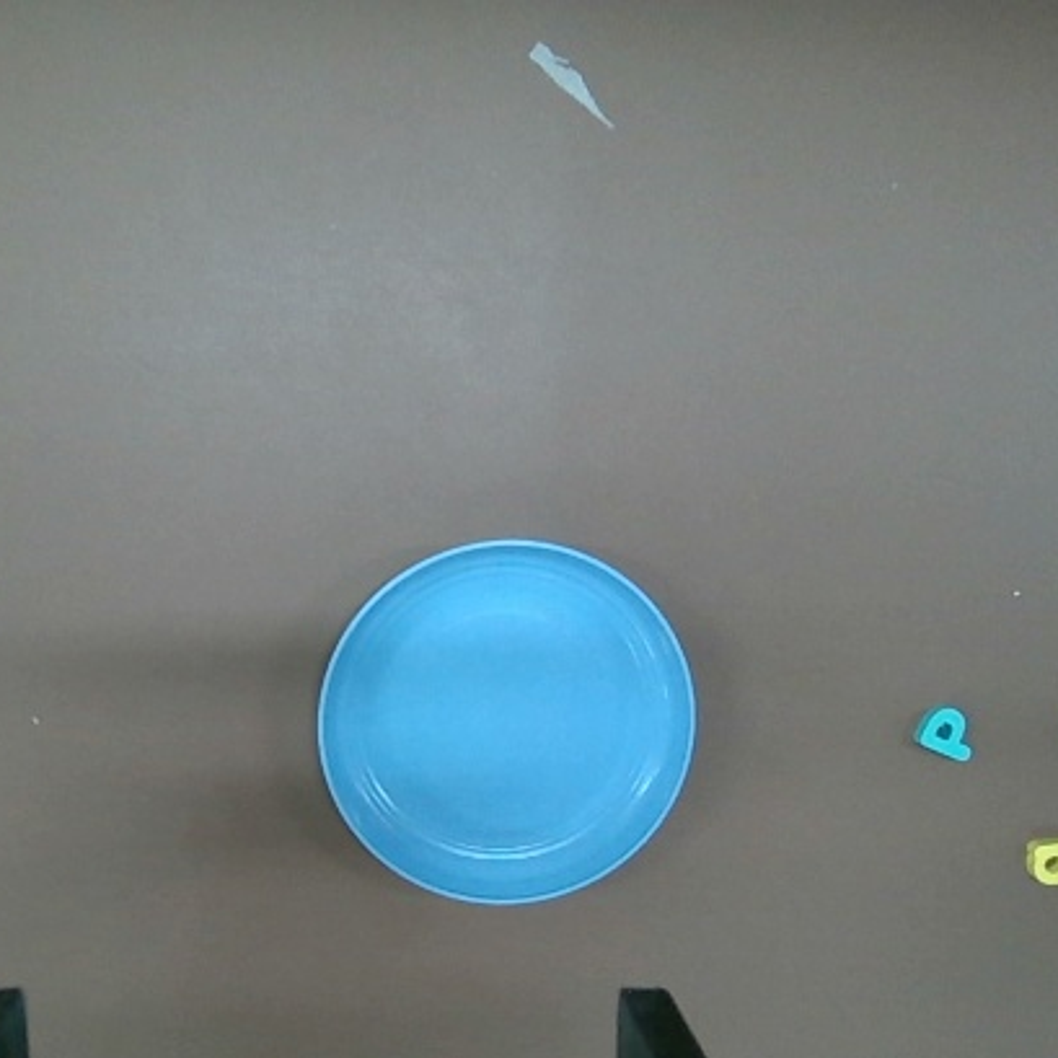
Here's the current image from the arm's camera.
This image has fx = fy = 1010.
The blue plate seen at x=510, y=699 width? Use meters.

about 0.196 m

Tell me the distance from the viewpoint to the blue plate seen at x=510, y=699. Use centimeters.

about 53.8 cm

